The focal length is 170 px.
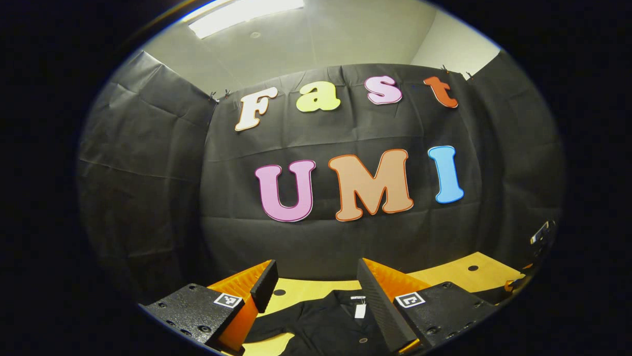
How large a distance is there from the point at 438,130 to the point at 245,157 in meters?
0.934

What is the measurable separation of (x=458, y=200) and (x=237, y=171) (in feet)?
3.430

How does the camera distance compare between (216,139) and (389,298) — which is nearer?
(389,298)

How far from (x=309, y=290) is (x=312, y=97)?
39.79 inches

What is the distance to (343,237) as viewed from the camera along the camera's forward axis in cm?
60.1

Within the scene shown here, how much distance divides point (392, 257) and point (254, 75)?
8.764 ft

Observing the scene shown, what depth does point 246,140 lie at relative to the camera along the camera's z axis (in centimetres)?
79.8

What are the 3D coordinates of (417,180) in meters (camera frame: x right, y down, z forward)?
(0.400, 0.009, 0.553)

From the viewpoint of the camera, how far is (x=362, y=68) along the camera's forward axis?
0.694 m

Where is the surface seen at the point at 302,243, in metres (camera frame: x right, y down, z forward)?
(-0.059, 0.309, 0.634)

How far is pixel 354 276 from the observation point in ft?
1.881

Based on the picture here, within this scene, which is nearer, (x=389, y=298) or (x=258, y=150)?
(x=389, y=298)

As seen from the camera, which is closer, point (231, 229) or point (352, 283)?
point (352, 283)

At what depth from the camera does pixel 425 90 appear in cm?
58.0

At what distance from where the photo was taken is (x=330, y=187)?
63.9cm

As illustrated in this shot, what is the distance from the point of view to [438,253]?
48.3cm

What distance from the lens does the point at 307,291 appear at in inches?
19.83
